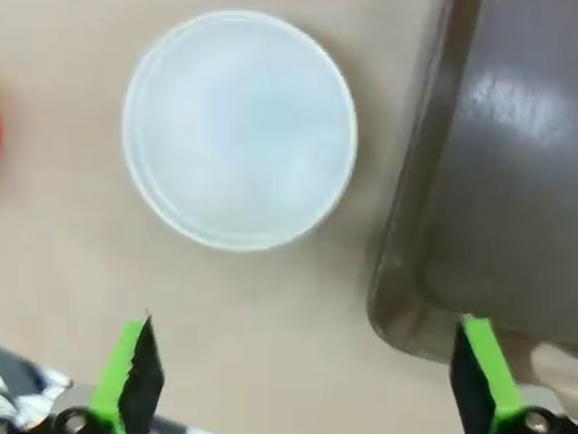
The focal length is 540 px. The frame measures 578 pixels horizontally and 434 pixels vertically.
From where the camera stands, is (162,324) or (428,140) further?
(162,324)

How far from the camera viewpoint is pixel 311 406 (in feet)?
1.093

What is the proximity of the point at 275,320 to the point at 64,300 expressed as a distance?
0.500 feet

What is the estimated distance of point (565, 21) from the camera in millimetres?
234

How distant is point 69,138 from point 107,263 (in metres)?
0.084

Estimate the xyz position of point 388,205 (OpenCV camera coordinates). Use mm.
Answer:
(53, -6, 285)

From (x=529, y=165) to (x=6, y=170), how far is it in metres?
0.328

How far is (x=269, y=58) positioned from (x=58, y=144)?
151 millimetres

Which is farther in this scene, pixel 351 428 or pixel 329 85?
pixel 351 428

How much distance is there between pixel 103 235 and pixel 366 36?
20.1cm

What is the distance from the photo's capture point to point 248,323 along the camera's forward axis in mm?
324

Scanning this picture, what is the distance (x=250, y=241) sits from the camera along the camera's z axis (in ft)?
0.852

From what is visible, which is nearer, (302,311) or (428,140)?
(428,140)

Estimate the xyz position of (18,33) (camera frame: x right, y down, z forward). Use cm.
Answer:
(-17.7, -11.7, 30.6)

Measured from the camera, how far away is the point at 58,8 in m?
0.295

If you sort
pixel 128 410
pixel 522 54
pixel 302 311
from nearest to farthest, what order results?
pixel 128 410 < pixel 522 54 < pixel 302 311

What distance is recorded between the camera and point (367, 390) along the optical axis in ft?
1.053

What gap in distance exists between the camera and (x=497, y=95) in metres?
0.253

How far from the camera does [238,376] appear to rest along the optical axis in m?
0.338

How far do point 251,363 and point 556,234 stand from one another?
0.198 m

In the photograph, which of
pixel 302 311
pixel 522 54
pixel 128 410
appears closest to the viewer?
pixel 128 410

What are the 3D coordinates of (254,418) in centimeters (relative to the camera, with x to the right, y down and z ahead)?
(-2.3, 13.5, 34.5)

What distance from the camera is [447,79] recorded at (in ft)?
0.826
